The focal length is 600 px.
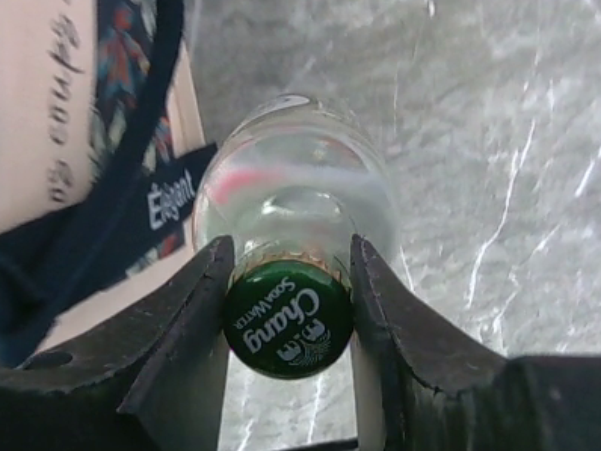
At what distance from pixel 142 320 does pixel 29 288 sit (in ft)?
0.334

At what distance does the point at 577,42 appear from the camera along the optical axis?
14.72 inches

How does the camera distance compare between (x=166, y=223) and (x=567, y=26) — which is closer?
(x=166, y=223)

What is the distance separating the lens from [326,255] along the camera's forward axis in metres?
0.136

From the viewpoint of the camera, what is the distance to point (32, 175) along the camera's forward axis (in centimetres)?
19.3

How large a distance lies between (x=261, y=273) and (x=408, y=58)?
0.304 meters

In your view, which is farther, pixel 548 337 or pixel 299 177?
pixel 548 337

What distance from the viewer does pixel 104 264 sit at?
24.7 centimetres

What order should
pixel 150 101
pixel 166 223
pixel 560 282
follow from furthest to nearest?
pixel 560 282
pixel 166 223
pixel 150 101

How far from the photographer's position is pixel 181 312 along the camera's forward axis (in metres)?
0.095

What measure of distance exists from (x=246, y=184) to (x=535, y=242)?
0.288m

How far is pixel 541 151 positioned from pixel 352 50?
142 millimetres

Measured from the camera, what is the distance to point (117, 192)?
8.97 inches

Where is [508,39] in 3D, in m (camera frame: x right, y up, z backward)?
(0.136, 0.122, -0.378)

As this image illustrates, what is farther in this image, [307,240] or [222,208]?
[222,208]

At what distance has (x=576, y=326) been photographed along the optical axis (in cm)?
40.4

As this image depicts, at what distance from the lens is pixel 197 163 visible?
1.260ft

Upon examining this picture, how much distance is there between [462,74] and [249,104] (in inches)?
5.67

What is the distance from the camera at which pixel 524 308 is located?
406mm

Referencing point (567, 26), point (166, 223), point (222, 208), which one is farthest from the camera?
point (567, 26)

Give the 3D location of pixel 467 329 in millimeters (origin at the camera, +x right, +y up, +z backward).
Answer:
(115, -71, -413)

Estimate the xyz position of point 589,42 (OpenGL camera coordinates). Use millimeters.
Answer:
(188, 119, -373)

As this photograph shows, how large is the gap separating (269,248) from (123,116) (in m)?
0.152
